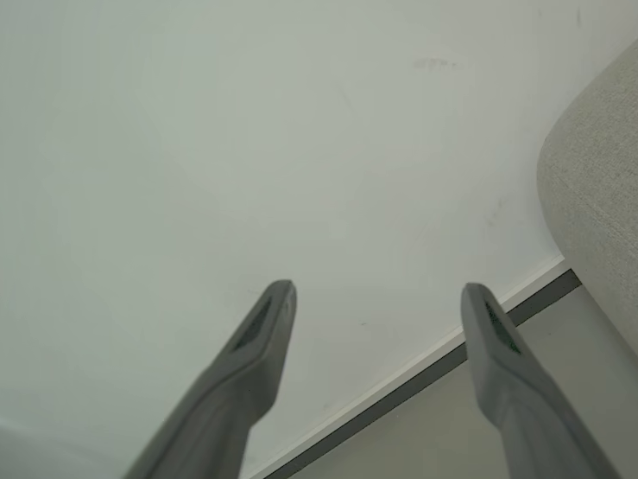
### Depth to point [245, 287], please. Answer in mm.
About 701 mm.

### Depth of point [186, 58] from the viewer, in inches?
About 21.2 in.

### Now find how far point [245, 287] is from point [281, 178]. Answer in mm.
About 200 mm.

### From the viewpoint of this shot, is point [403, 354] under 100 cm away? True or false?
True.

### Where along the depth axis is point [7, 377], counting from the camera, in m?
About 0.851 m.

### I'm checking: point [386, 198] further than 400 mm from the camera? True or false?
True.

